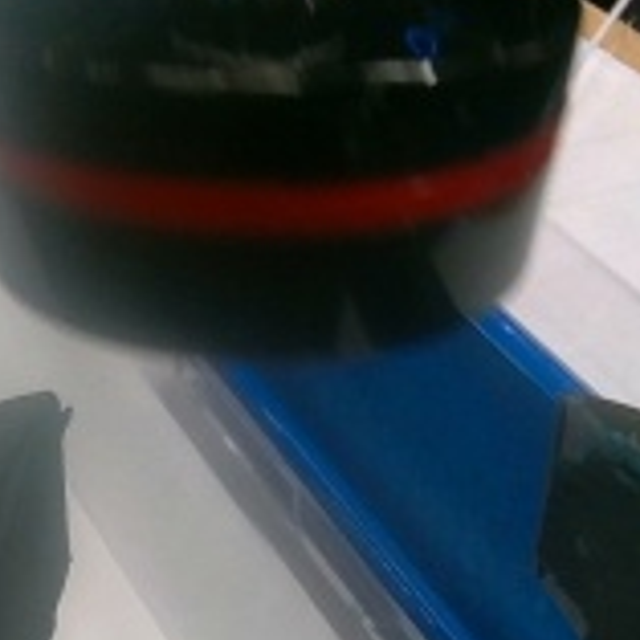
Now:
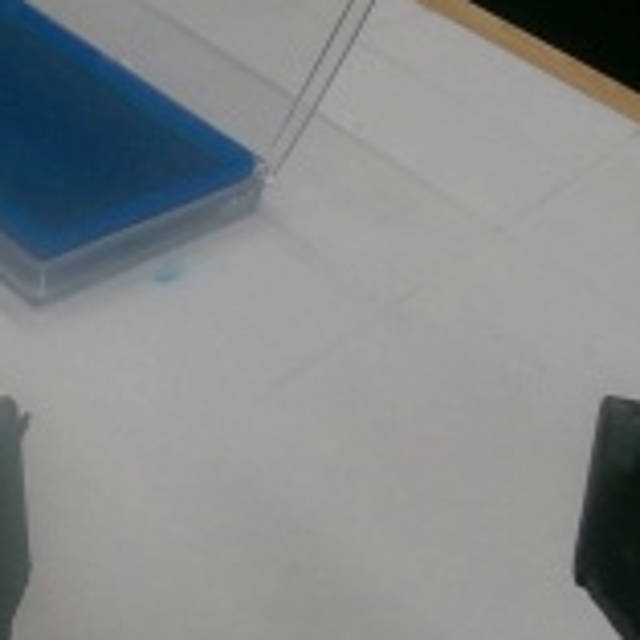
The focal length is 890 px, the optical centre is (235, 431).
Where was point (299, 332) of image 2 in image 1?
out of view
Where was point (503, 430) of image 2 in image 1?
out of view
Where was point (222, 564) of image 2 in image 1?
out of view
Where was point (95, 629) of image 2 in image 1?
out of view
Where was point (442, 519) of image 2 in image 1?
out of view
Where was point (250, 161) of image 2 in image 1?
out of view
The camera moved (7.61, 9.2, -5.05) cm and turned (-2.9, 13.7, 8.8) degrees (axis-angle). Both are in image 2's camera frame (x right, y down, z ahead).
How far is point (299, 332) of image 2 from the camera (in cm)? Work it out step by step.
Same point in image 1: out of view, so can't triangulate
Estimated depth ≈ 23.7 cm
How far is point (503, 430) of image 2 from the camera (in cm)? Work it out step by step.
Same point in image 1: out of view, so can't triangulate
Estimated depth ≈ 23.0 cm
